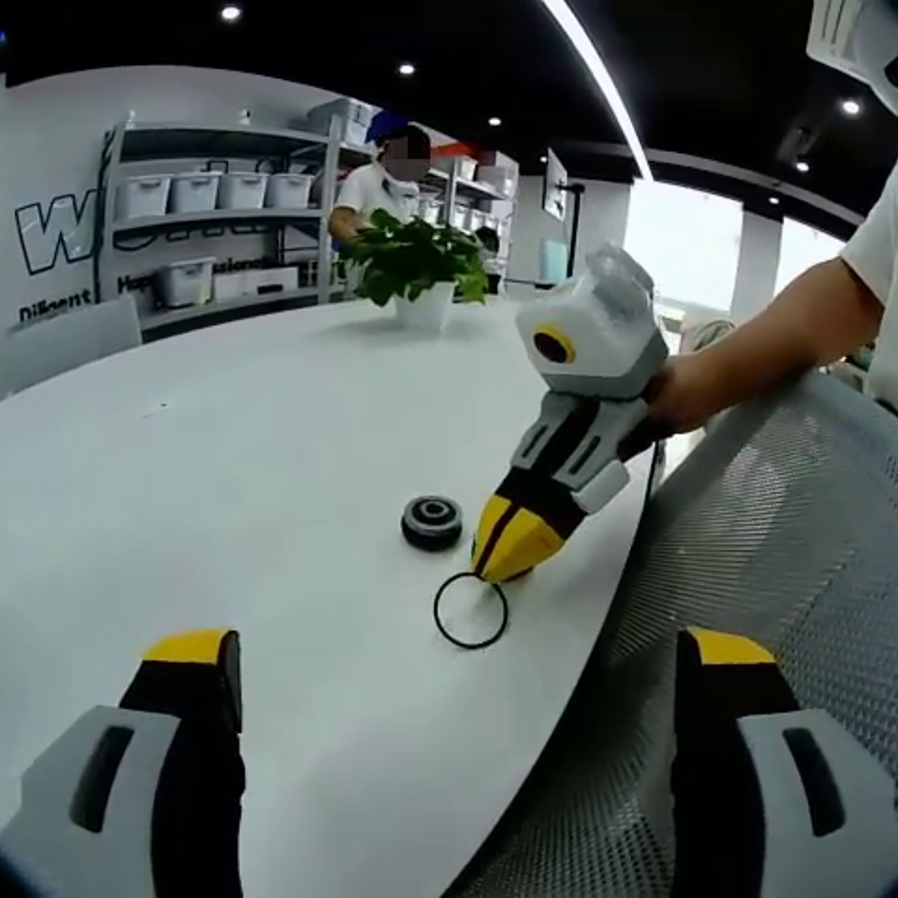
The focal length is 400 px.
Query: Give your best guess for how wide the wheel seen at (431, 522) is.
Result: It measures about 43 mm.
Query: Which of these two is further from the camera: the potted plant seen at (418, 259), the wheel seen at (431, 522)?
Result: The potted plant is further away.
Query: Estimate the distance that separates the potted plant seen at (418, 259) and the wheel seen at (431, 522).
Result: I'd say 743 mm.
